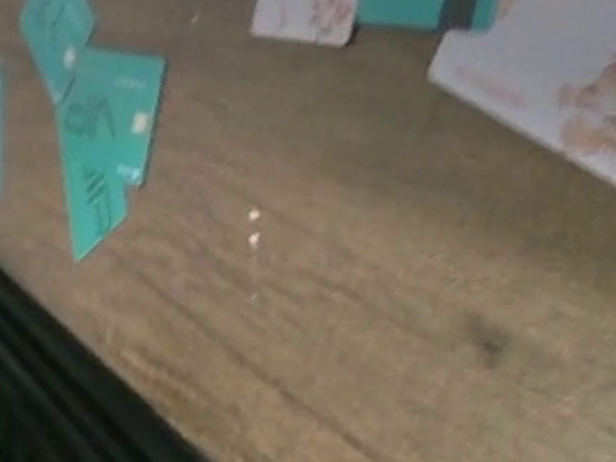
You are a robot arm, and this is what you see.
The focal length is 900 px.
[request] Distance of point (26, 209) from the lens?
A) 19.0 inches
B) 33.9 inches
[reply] A
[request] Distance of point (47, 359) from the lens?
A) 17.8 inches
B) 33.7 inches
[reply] A
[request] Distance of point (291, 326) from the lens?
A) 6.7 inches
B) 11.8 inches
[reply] B
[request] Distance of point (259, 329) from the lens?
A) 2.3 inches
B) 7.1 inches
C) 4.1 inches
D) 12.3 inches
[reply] D
